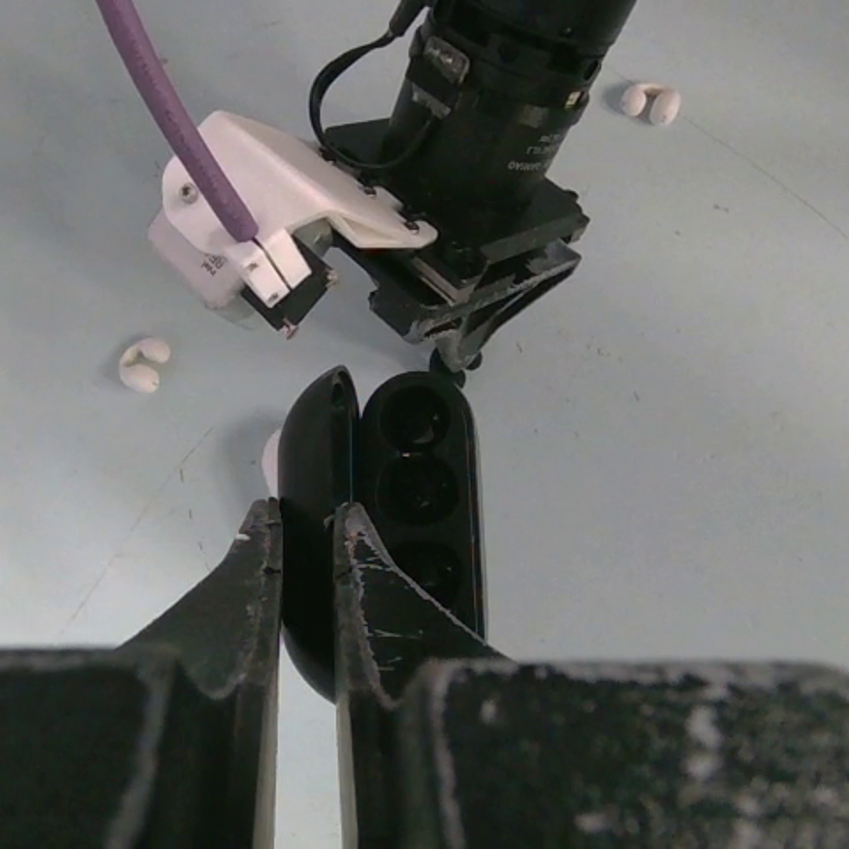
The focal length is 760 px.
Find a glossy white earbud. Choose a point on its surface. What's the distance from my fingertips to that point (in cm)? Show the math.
Where the fingertips would meet: pixel (315, 523), depth: about 14.9 cm
Glossy white earbud: pixel (644, 92), depth: about 38.6 cm
Forward = object depth - fingertip depth = 38.6 - 14.9 = 23.7 cm
Right of the fingertips: about 16.5 cm
Down from the fingertips: about -18.9 cm
Distance = sqrt(forward^2 + right^2 + down^2) = sqrt(23.7^2 + 16.5^2 + (-18.9)^2) = 34.5 cm
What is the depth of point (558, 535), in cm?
36.6
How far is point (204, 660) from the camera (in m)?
0.076
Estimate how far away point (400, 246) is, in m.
0.238
